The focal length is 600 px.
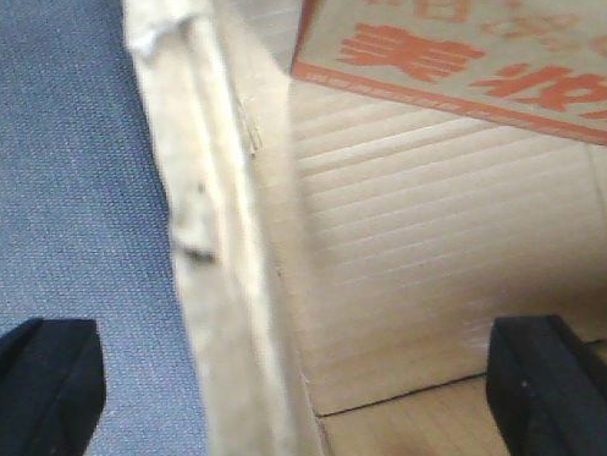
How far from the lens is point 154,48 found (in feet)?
0.237

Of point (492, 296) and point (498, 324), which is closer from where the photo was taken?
point (498, 324)

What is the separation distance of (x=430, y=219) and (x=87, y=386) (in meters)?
0.189

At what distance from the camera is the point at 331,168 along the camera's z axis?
0.841 ft

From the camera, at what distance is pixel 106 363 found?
25.4 cm

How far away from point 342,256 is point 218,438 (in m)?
0.185

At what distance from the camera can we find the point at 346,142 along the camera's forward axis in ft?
0.842

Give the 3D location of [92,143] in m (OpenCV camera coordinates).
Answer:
(-0.089, -0.036, 0.253)

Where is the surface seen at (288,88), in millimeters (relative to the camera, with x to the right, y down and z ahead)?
(-6, -60, 254)

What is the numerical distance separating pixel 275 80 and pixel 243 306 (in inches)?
7.58

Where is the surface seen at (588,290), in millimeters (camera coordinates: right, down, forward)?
(122, 26, 266)

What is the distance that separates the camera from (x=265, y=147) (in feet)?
0.835

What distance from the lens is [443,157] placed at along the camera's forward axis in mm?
260

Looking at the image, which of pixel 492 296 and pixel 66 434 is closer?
pixel 66 434

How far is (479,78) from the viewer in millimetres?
175

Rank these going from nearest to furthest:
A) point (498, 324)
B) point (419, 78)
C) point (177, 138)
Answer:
point (177, 138), point (498, 324), point (419, 78)

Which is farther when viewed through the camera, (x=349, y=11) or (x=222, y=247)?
(x=349, y=11)

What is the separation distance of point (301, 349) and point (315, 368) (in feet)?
0.033

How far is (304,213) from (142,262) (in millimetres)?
71

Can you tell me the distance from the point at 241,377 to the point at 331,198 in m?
0.185

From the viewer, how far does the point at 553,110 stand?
0.209m

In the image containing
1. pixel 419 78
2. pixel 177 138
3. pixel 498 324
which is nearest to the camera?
pixel 177 138

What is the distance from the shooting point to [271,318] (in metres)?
0.078
